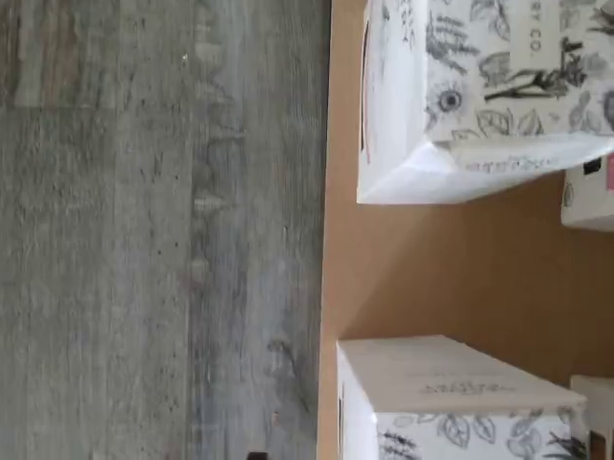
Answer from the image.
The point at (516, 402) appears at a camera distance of 0.169 m.
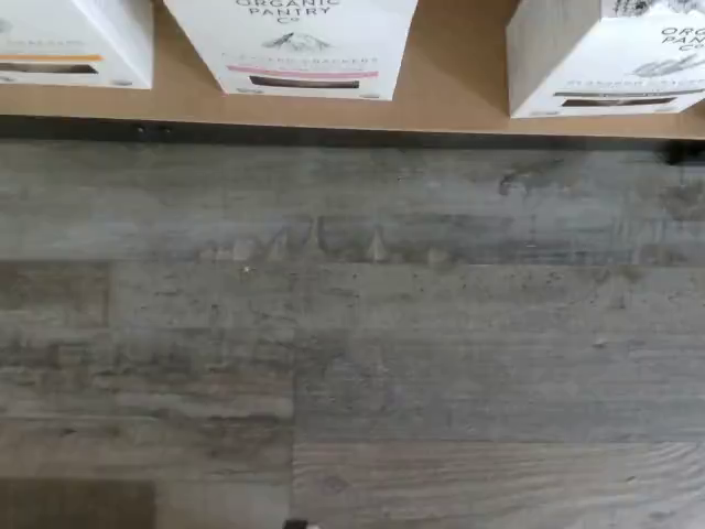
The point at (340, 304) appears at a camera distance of 0.539 m.
